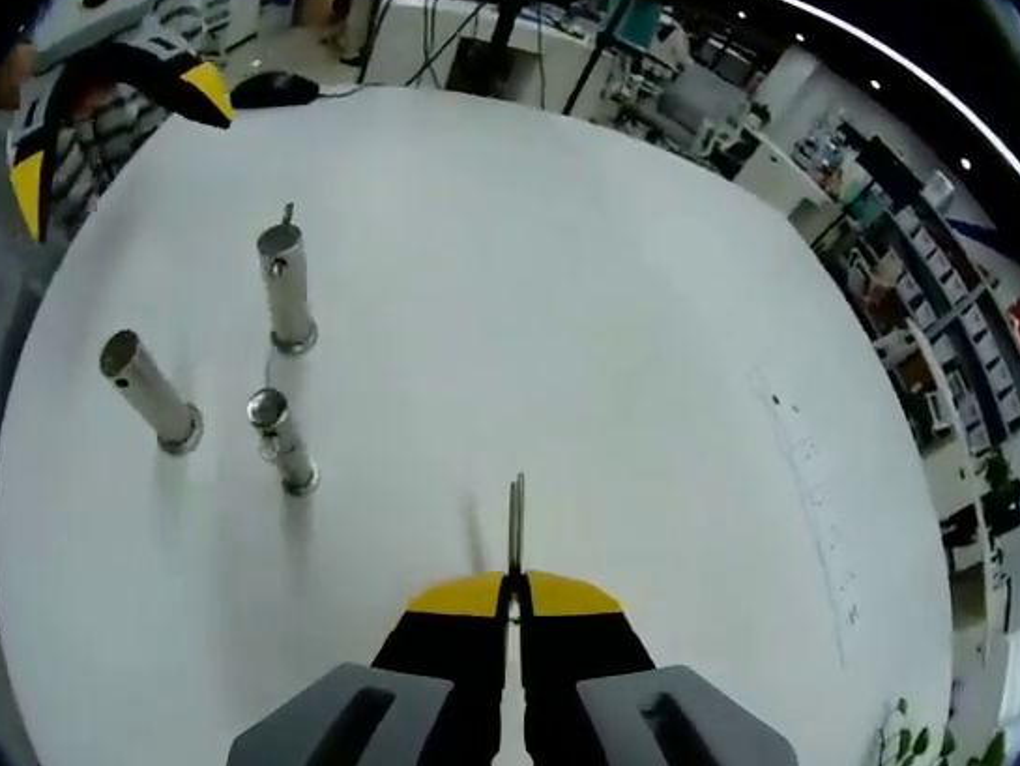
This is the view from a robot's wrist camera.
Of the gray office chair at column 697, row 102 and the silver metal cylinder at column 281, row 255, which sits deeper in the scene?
the gray office chair
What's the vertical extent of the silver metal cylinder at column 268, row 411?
roughly 6.5 cm
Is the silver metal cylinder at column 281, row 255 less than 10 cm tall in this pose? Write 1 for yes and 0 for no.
1
